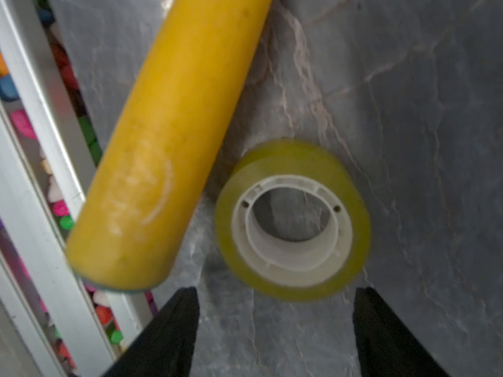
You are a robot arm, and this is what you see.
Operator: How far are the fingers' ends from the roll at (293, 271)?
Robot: 0.7 inches
